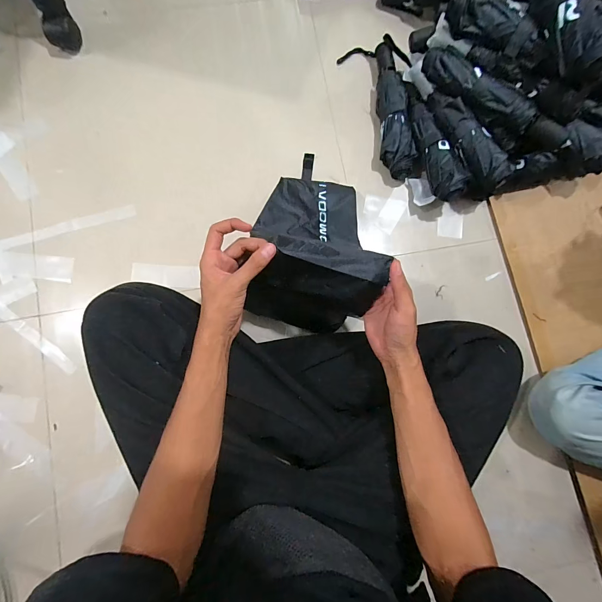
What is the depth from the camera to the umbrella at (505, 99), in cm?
53.4
